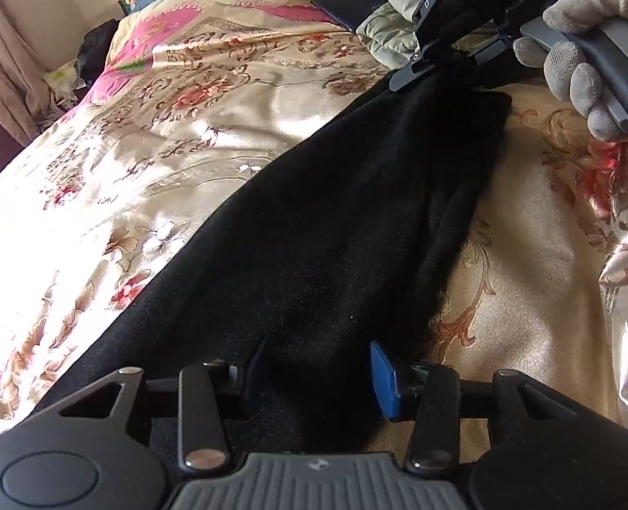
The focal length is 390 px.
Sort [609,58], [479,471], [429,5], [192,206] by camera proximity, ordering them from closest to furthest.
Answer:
[479,471], [609,58], [429,5], [192,206]

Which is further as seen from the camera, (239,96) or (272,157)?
(239,96)

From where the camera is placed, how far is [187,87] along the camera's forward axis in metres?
0.593

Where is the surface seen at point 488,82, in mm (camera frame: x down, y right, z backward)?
(-122, 124, -234)

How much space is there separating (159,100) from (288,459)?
0.667 metres

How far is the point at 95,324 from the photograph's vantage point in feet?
0.824

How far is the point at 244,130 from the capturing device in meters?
0.417

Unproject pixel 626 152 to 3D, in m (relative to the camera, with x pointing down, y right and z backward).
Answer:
(-0.070, 0.214, -0.192)

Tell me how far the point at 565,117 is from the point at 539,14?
0.122 meters

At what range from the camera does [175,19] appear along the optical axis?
2.343ft

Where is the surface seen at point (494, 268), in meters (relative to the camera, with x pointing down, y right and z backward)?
(0.007, 0.091, -0.181)

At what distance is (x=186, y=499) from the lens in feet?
0.163

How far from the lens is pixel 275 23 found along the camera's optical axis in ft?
1.879

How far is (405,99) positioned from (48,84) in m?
2.064

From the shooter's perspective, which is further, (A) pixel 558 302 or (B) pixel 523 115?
(B) pixel 523 115

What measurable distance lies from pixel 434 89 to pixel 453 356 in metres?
0.182

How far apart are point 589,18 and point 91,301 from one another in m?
0.377

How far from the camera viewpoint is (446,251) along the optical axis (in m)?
0.189

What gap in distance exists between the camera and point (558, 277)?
0.556 feet

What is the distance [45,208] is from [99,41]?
1174mm

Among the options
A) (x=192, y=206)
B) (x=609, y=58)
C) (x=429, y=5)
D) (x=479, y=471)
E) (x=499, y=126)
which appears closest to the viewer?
(x=479, y=471)

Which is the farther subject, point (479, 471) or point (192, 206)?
point (192, 206)

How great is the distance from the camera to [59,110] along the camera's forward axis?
5.118 feet
